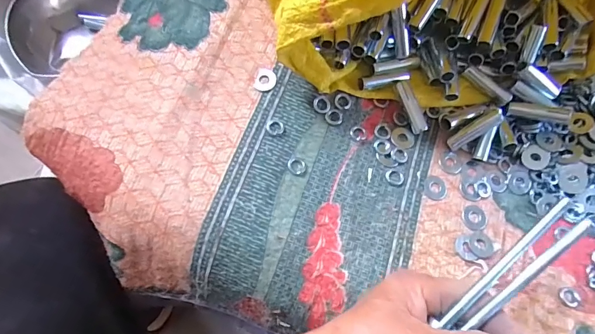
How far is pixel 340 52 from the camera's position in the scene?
0.942ft

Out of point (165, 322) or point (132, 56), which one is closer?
point (132, 56)

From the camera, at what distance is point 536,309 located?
26.4 centimetres

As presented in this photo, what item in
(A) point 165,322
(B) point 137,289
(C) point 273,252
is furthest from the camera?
(A) point 165,322

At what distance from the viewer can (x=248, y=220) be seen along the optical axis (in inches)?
10.11

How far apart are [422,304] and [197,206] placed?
0.151m

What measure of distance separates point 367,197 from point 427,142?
70 millimetres

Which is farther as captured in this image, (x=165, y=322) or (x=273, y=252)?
(x=165, y=322)

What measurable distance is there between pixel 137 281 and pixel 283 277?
114 mm

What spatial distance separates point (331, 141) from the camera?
0.289 meters

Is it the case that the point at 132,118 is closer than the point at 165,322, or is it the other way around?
the point at 132,118

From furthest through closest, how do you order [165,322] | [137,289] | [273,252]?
[165,322]
[137,289]
[273,252]

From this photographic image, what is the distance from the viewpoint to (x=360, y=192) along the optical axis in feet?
0.911

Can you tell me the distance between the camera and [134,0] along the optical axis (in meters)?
0.324

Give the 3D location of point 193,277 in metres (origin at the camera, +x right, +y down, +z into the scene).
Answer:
(-0.075, 0.079, 0.272)

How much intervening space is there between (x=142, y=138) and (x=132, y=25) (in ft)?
0.367

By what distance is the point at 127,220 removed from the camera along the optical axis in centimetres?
25.6

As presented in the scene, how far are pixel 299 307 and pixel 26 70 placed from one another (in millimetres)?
419

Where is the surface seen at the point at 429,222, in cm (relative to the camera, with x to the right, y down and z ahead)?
(9.7, 4.1, 27.8)

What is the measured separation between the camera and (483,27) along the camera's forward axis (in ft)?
0.951

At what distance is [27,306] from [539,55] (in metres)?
0.397

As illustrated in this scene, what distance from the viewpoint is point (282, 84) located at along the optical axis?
0.293m

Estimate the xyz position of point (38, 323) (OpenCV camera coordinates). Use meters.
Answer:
(-0.158, 0.096, 0.231)
